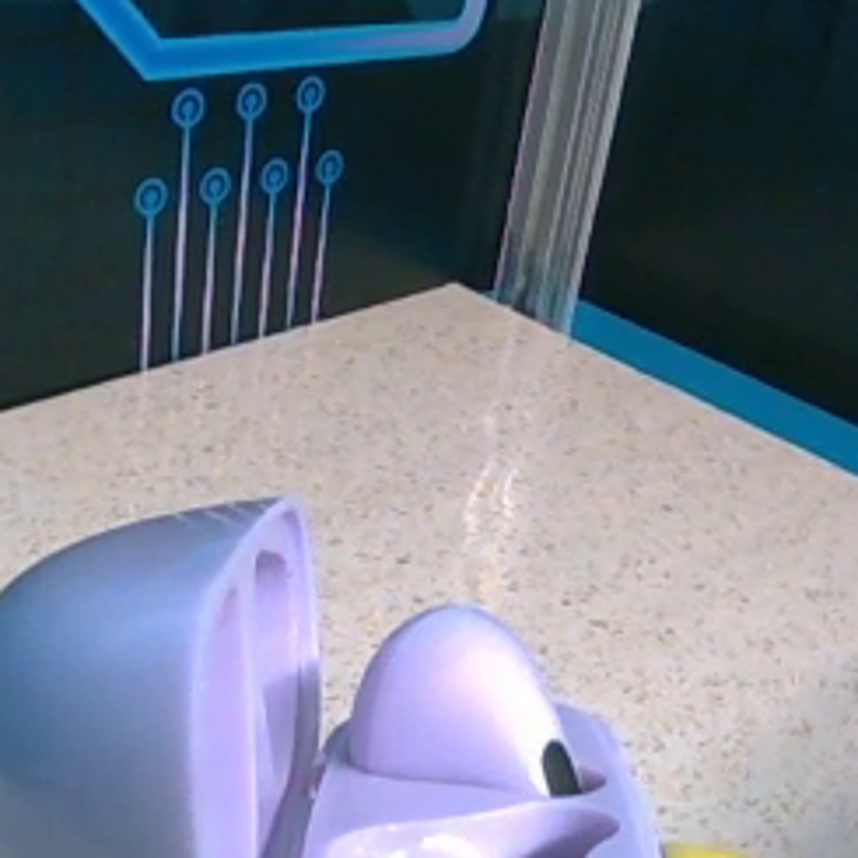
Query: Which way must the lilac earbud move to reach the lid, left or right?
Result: left
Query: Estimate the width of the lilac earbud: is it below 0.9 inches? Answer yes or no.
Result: yes
